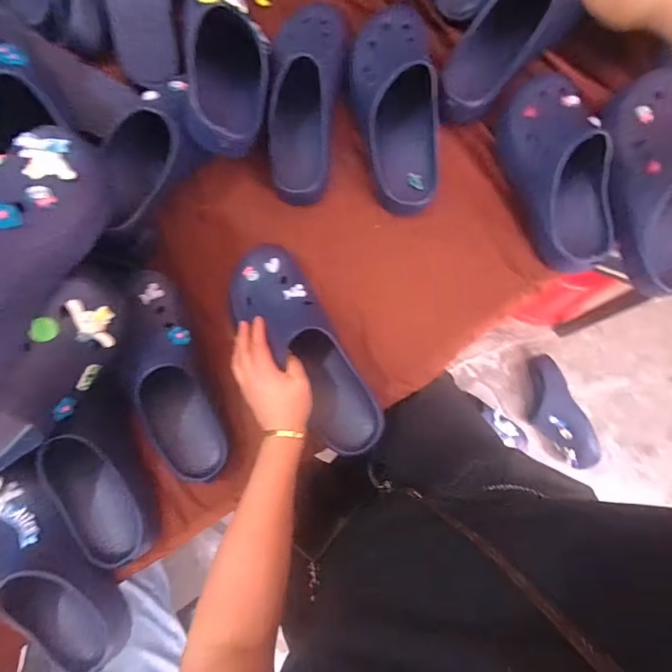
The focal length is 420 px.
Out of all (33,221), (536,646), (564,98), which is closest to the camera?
(536,646)

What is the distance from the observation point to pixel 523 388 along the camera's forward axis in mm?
1233

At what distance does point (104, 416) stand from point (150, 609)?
0.380 meters

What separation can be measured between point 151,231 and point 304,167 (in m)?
0.234

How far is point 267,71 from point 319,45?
0.086 metres

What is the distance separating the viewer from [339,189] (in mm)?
641

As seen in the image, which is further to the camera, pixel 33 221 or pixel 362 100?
pixel 362 100

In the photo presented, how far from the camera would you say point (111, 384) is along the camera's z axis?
0.511 metres

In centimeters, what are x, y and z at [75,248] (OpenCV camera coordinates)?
(-25.6, -8.5, 41.5)

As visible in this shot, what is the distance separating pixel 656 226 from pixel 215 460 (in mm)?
655

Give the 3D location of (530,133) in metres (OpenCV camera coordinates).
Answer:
(0.264, -0.274, 0.578)

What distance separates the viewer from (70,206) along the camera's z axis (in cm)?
40.7

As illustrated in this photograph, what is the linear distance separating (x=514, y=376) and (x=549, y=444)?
209 millimetres

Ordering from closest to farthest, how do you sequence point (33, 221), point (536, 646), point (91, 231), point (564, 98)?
1. point (536, 646)
2. point (33, 221)
3. point (91, 231)
4. point (564, 98)

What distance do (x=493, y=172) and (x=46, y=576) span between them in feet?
2.562

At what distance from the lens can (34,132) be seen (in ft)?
1.453

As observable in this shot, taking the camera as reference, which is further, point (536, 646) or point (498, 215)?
point (498, 215)

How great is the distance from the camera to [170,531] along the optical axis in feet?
1.790

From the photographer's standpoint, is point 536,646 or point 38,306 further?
point 38,306

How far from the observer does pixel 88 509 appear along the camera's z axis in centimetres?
53.3

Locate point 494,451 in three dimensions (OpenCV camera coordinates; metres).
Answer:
(0.212, 0.155, 0.555)

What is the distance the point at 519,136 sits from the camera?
23.21 inches

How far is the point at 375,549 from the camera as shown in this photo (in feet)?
1.642
